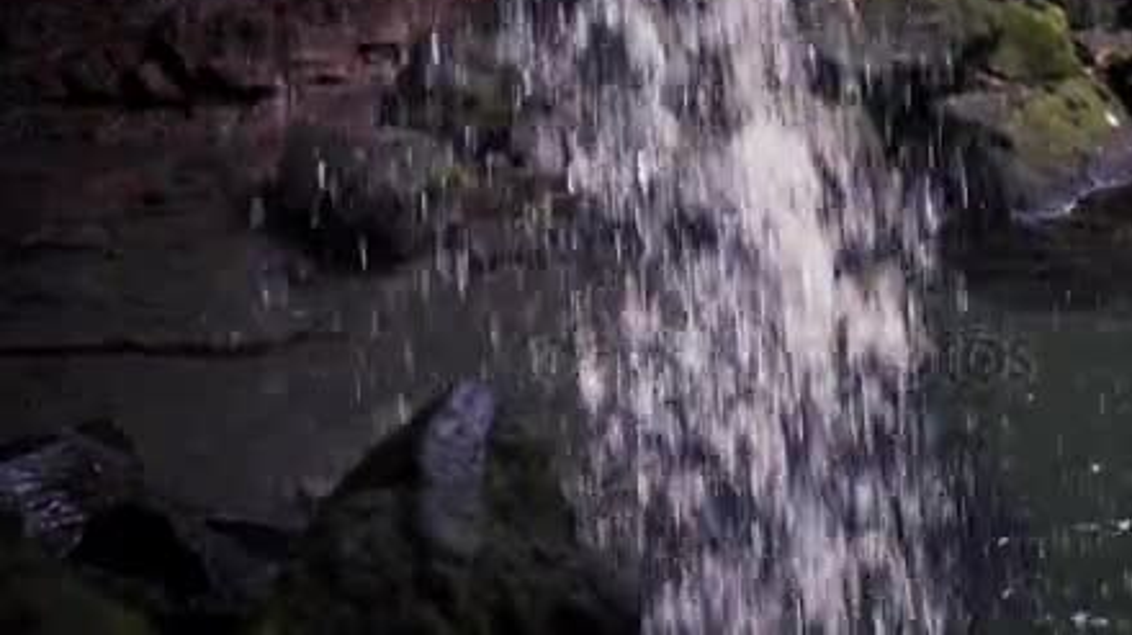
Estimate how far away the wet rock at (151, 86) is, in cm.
903.9
